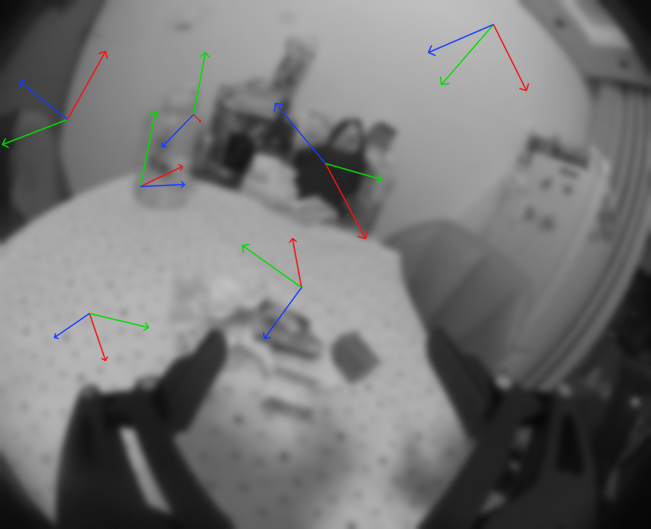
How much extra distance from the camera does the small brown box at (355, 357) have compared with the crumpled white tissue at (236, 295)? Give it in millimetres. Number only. 37
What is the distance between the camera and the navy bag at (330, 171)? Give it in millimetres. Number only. 664
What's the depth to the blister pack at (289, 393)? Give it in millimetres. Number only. 198
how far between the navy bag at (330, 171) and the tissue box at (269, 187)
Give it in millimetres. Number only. 194
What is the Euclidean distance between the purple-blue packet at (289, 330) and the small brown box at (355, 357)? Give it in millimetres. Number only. 71
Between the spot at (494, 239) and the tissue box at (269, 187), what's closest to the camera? tissue box at (269, 187)
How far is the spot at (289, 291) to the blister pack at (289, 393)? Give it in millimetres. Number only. 154
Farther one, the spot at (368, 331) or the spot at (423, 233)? spot at (423, 233)
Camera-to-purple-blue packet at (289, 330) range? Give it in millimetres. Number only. 223
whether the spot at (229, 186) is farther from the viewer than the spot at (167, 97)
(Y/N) Y
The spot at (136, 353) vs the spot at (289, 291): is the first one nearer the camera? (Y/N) Y
